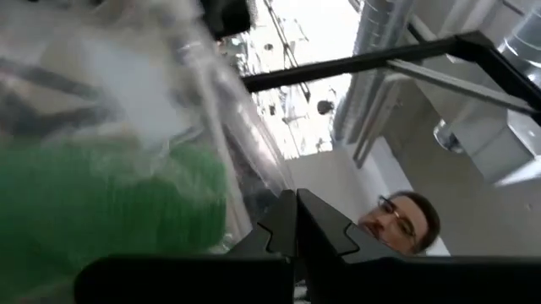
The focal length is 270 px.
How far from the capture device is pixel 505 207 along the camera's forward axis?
7.293ft

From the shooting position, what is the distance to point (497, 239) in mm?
2373

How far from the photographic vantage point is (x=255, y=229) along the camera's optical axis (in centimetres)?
7.0

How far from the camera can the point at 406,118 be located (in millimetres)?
3094

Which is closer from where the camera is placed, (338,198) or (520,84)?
(520,84)

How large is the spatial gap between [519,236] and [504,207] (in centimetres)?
23.7

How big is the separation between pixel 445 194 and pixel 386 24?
6.009ft

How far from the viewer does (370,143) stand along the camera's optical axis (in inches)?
136.18

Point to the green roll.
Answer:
(111, 198)

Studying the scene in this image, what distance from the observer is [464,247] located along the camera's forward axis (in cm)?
274.5

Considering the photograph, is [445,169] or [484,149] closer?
[484,149]

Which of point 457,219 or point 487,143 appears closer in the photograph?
point 487,143

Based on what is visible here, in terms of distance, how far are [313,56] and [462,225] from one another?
267.0 centimetres

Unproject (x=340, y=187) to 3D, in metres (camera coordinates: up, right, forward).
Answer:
(-0.442, 0.905, 3.647)

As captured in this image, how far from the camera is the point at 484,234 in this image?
97.66 inches

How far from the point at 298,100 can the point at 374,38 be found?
1.273 m

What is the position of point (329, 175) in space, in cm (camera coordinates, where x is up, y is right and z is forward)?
(-27.9, 77.3, 372.2)

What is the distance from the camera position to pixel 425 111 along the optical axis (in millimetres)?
2770
